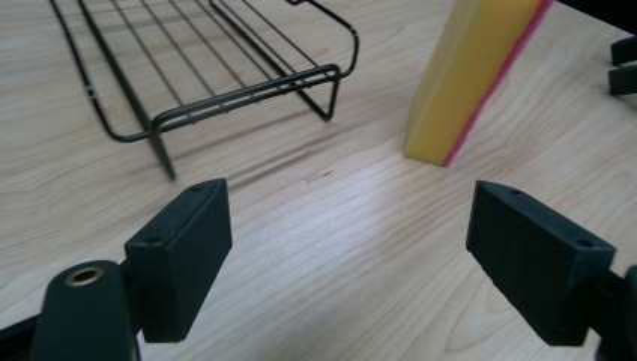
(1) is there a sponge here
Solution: Yep
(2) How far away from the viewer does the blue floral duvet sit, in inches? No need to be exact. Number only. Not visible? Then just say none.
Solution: none
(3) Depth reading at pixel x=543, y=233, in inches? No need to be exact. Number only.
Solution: 3
